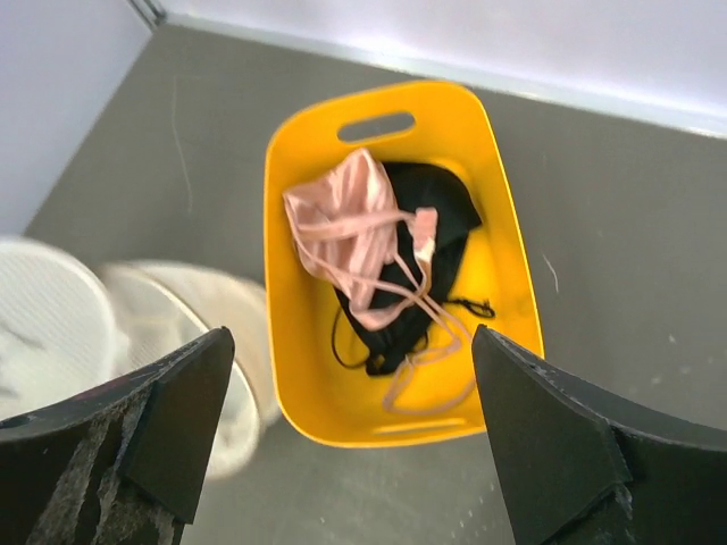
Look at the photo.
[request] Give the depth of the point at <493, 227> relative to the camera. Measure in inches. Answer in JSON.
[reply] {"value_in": 16.7}
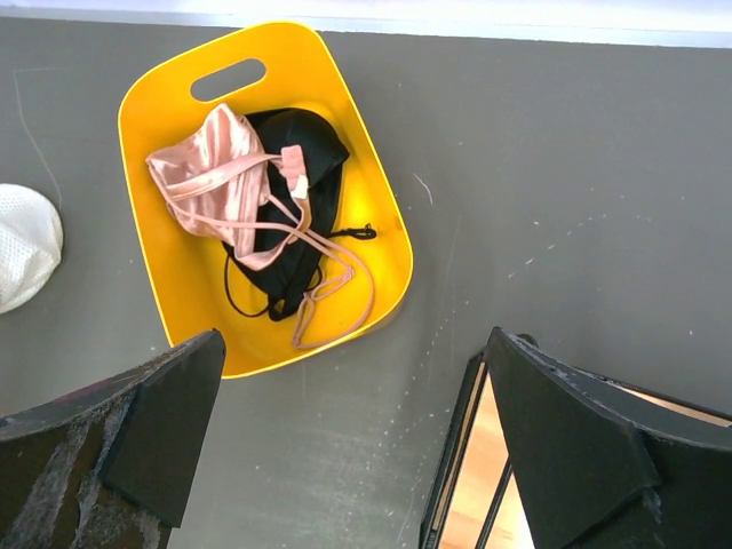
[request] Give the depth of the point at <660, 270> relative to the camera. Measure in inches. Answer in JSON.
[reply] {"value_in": 17.0}
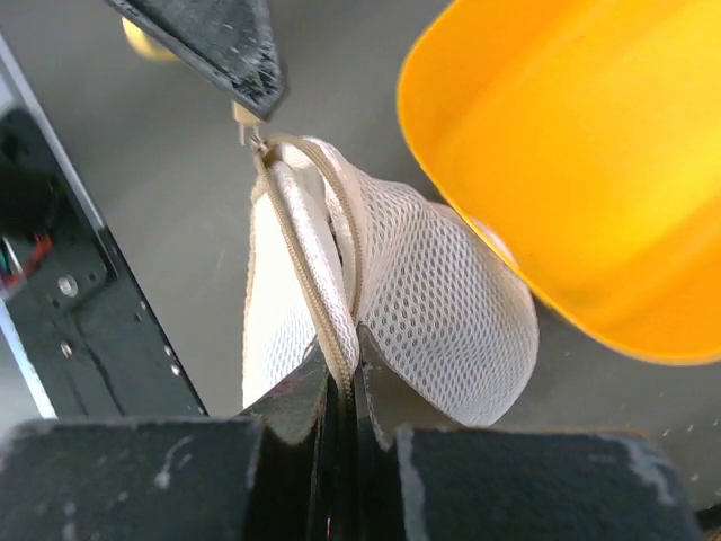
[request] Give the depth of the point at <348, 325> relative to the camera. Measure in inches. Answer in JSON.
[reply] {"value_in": 4.4}
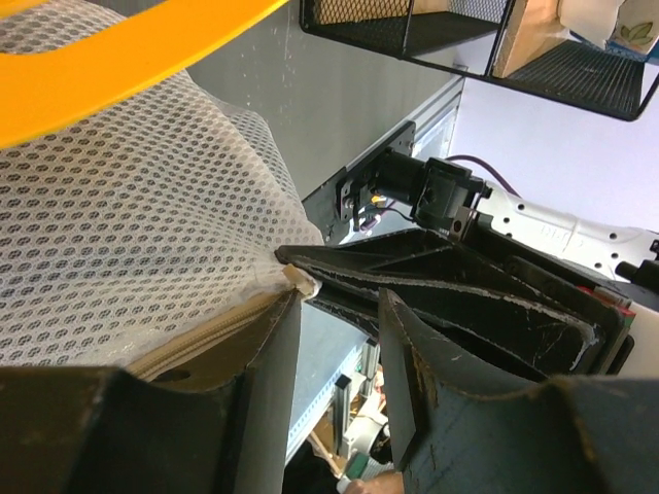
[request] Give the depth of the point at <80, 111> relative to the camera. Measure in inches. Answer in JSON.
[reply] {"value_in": 4.0}
